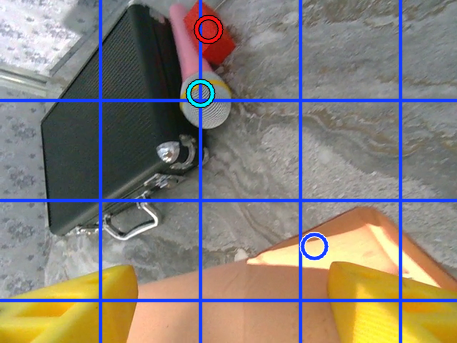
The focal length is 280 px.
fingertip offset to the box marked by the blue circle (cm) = right by 3, up by 0, forward by 1
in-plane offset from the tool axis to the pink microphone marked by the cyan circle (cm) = left by 3, up by 3
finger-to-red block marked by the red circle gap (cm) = 27
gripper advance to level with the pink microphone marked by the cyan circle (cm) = 20
